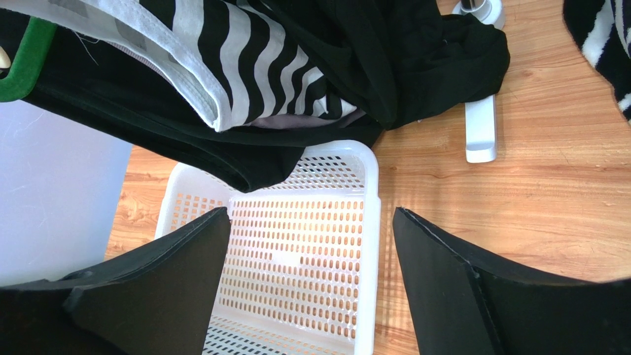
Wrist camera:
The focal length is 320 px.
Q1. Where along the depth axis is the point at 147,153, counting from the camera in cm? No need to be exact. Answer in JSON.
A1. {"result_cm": 76}

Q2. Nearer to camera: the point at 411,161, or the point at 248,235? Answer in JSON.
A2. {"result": "point at 411,161"}

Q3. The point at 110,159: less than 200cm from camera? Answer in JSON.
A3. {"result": true}

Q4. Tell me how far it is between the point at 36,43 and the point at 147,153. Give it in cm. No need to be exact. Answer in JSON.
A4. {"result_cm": 61}

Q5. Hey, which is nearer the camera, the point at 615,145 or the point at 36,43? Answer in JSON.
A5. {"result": "point at 36,43"}

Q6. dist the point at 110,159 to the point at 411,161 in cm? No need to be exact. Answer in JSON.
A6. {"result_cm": 77}

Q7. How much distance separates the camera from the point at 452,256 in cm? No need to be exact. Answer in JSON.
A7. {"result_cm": 8}

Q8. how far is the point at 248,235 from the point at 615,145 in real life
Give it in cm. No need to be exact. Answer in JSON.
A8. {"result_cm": 47}

